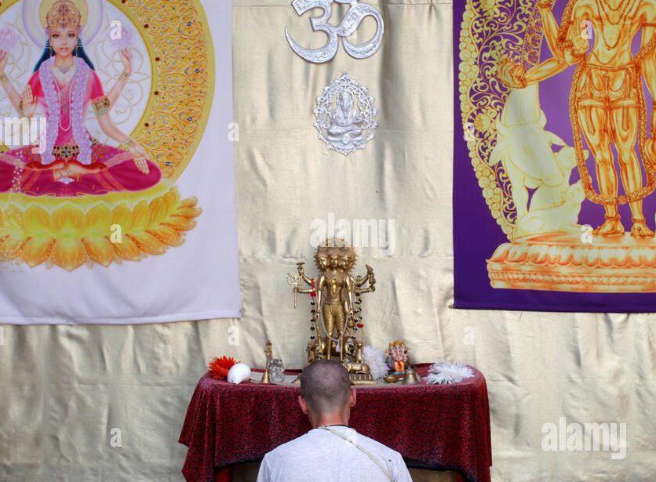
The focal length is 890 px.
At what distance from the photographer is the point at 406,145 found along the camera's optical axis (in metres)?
5.10

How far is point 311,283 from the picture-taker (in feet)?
15.6

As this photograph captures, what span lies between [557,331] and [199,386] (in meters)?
2.07

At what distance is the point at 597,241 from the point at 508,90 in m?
1.00

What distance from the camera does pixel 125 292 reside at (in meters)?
5.08

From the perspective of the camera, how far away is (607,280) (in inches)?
198

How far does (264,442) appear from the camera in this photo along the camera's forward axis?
4237 mm

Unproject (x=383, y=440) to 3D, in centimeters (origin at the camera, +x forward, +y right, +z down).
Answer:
(419, 26, 95)

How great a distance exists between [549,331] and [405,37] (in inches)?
73.9

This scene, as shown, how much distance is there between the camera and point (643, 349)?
5.06m

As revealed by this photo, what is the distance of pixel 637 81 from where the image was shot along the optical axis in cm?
503

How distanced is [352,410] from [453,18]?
2.34 meters

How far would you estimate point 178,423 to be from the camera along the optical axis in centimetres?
507

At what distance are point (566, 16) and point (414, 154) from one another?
1.16 metres

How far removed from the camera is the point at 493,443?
16.5ft

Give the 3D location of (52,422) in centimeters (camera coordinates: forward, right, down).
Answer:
(513, -158, 105)

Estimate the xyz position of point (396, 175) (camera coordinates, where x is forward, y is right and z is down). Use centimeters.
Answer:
(510, 39, -38)

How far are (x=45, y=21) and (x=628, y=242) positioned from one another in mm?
3541
